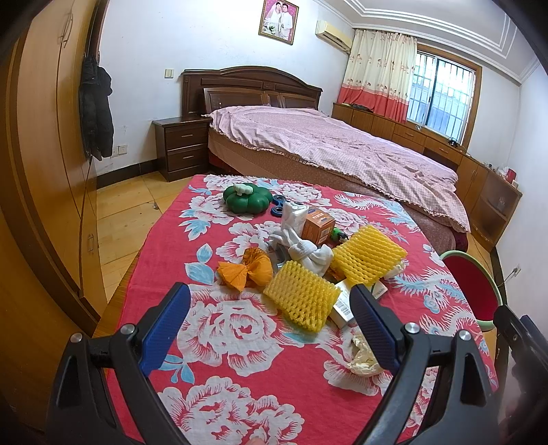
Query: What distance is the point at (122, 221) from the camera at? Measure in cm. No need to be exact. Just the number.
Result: 114
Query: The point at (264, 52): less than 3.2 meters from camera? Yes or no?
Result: Yes.
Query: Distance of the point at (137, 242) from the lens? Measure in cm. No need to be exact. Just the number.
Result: 103
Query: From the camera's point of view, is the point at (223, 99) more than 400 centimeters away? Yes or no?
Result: No.
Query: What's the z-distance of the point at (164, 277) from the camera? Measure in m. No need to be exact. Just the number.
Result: 0.25
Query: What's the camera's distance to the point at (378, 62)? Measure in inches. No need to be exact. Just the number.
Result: 92
